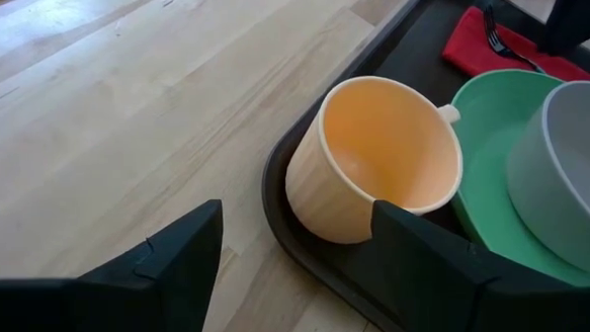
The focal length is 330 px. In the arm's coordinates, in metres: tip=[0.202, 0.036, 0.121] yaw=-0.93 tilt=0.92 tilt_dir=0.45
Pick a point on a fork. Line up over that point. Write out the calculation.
Fork: pixel (496, 43)
Going straight down, the gripper lands at: (243, 288)
Error right in the image ≈ 0.286 m
Error up in the image ≈ 0.282 m
Image right, in the arm's axes = (cos(yaw), sin(yaw)) = (cos(-0.93), sin(-0.93)) = (0.598, -0.802)
Image up, in the arm's axes = (-sin(yaw), cos(yaw)) = (0.802, 0.598)
Move = error right * image right + error up * image up = 0.286 * (0.598, -0.802) + 0.282 * (0.802, 0.598) = (0.397, -0.061) m
Target = tip + move = (0.202, 0.036) + (0.397, -0.061) = (0.599, -0.025) m
Distance to move = sqrt(0.397^2 + (-0.061)^2) = 0.402 m
Lined up already (within 0.02 m)? 0.402 >= 0.02, so no
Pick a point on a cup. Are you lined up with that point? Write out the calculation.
Cup: pixel (378, 151)
Going straight down, the gripper lands at: (243, 288)
Error right in the image ≈ 0.090 m
Error up in the image ≈ 0.092 m
Image right, in the arm's axes = (cos(yaw), sin(yaw)) = (cos(-0.93), sin(-0.93)) = (0.598, -0.802)
Image up, in the arm's axes = (-sin(yaw), cos(yaw)) = (0.802, 0.598)
Move = error right * image right + error up * image up = 0.090 * (0.598, -0.802) + 0.092 * (0.802, 0.598) = (0.128, -0.017) m
Target = tip + move = (0.202, 0.036) + (0.128, -0.017) = (0.330, 0.019) m
Distance to move = sqrt(0.128^2 + (-0.017)^2) = 0.129 m
Lined up (within 0.02 m)? 0.129 >= 0.02, so no
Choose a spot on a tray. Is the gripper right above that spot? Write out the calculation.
Tray: pixel (399, 57)
Going straight down, the gripper lands at: (243, 288)
Error right in the image ≈ 0.155 m
Error up in the image ≈ 0.238 m
Image right, in the arm's axes = (cos(yaw), sin(yaw)) = (cos(-0.93), sin(-0.93)) = (0.598, -0.802)
Image up, in the arm's axes = (-sin(yaw), cos(yaw)) = (0.802, 0.598)
Move = error right * image right + error up * image up = 0.155 * (0.598, -0.802) + 0.238 * (0.802, 0.598) = (0.284, 0.018) m
Target = tip + move = (0.202, 0.036) + (0.284, 0.018) = (0.486, 0.054) m
Distance to move = sqrt(0.284^2 + 0.018^2) = 0.285 m
Lined up (within 0.02 m)? 0.285 >= 0.02, so no
